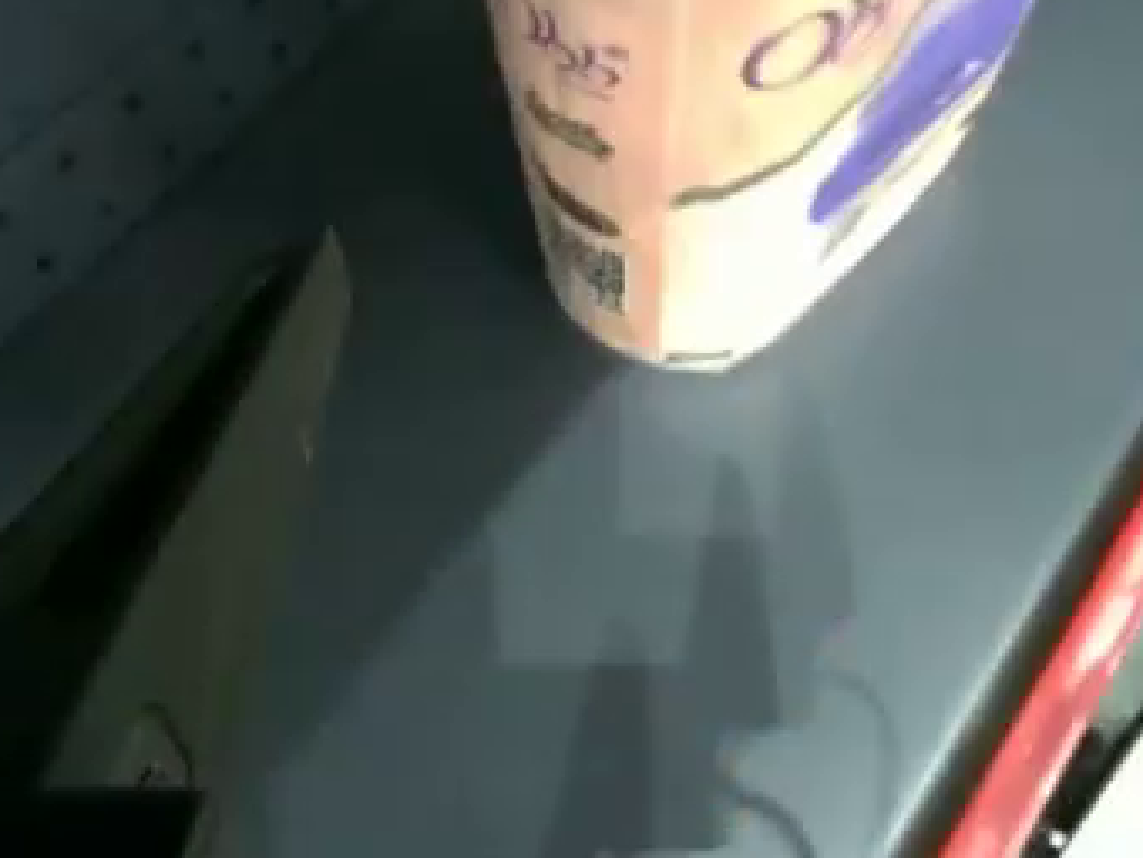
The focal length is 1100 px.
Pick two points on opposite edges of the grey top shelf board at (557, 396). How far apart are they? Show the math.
Actual size ≈ 29.0 cm
Opposite edges: (286, 99), (926, 800)
Apparent size = sqrt((926 - 286)^2 + (800 - 99)^2) = 949 px
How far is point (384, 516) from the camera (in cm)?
30.9
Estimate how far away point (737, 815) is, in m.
0.27
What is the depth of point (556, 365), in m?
0.33
